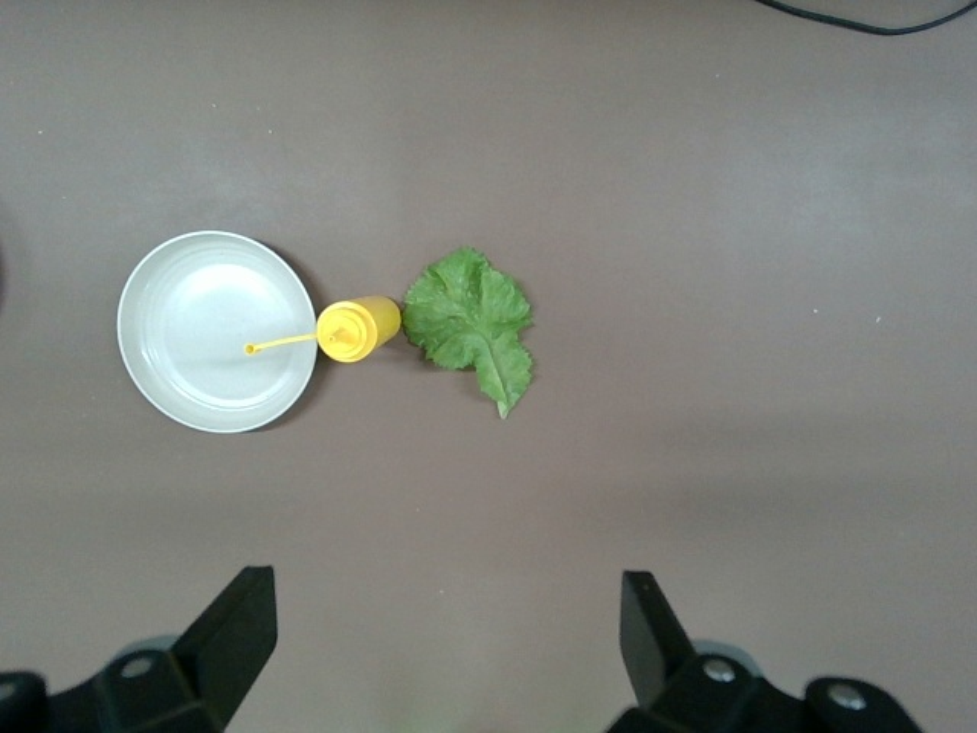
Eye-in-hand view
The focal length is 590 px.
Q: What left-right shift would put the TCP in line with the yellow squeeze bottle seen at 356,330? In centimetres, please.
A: left: 9 centimetres
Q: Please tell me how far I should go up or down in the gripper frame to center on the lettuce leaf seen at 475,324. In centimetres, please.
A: up: 5 centimetres
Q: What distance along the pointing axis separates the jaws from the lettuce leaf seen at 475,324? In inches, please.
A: about 17 inches
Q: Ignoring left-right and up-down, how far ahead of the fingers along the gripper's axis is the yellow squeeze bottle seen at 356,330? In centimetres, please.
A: about 29 centimetres
